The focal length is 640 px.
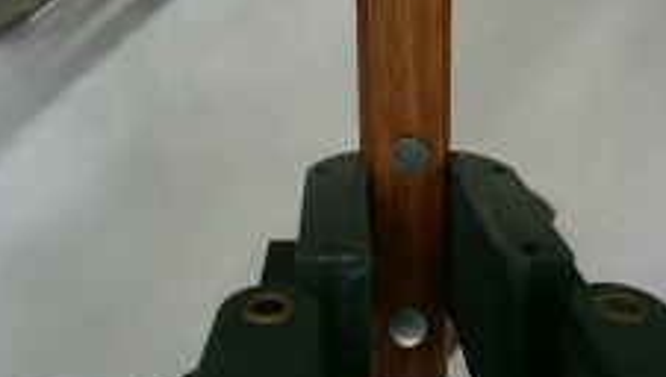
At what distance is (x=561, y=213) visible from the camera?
0.648ft

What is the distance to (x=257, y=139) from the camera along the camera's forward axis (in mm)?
193

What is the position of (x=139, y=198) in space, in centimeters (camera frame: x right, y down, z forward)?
(-5.5, 0.3, 18.5)

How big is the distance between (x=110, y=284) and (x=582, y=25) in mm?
172

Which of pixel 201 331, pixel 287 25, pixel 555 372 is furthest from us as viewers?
pixel 287 25

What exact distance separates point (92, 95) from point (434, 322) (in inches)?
5.47

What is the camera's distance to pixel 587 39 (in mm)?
213

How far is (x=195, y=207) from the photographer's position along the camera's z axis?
0.611ft

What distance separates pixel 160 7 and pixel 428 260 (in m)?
0.14

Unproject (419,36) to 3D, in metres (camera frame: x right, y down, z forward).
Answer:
(0.012, -0.021, 0.089)

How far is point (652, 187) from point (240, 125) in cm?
13.3

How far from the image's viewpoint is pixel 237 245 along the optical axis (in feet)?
0.61

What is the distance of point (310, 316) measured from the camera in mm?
66

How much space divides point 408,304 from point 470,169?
2.1cm

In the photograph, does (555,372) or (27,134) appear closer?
(555,372)

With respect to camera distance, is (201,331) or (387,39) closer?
(387,39)

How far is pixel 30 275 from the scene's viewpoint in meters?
0.18

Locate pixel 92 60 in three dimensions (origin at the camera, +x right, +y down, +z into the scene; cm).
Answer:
(-7.2, -3.9, 19.3)

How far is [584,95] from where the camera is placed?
0.683 feet

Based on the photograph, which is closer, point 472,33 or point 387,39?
point 387,39

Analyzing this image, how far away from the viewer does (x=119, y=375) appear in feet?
0.57

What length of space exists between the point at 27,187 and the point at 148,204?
0.111 ft

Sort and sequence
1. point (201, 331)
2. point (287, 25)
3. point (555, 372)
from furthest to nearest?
point (287, 25), point (201, 331), point (555, 372)
